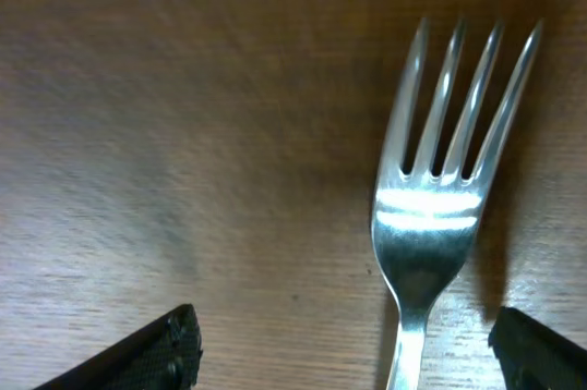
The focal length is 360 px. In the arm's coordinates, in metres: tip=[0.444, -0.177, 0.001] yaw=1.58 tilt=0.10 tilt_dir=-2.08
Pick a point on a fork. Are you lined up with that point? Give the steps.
Fork: at (429, 205)
Spot straight below the gripper: (347, 303)
Error right in the picture ≈ 0.020 m
Error up in the picture ≈ 0.034 m
Picture right, in the arm's axes = (cos(yaw), sin(yaw)) = (cos(1.58), sin(1.58)) = (-0.009, 1.000)
Picture up, in the arm's axes = (-sin(yaw), cos(yaw)) = (-1.000, -0.009)
Move = error right * picture right + error up * picture up = 0.020 * (-0.009, 1.000) + 0.034 * (-1.000, -0.009) = (-0.034, 0.020) m
Target = tip + move = (0.444, -0.177) + (-0.034, 0.020) = (0.410, -0.157) m
Distance to move = sqrt((-0.034)^2 + 0.020^2) = 0.039 m
Lined up (within 0.02 m)? 0.039 >= 0.02, so no
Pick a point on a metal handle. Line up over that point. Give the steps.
Metal handle: at (405, 372)
Spot straight below the gripper: (347, 303)
Error right in the picture ≈ 0.018 m
Error up in the picture ≈ -0.021 m
Picture right, in the arm's axes = (cos(yaw), sin(yaw)) = (cos(1.58), sin(1.58)) = (-0.009, 1.000)
Picture up, in the arm's axes = (-sin(yaw), cos(yaw)) = (-1.000, -0.009)
Move = error right * picture right + error up * picture up = 0.018 * (-0.009, 1.000) + (-0.021) * (-1.000, -0.009) = (0.021, 0.018) m
Target = tip + move = (0.444, -0.177) + (0.021, 0.018) = (0.465, -0.159) m
Distance to move = sqrt(0.021^2 + 0.018^2) = 0.028 m
Lined up to begin with (within 0.02 m)? 0.028 >= 0.02, so no
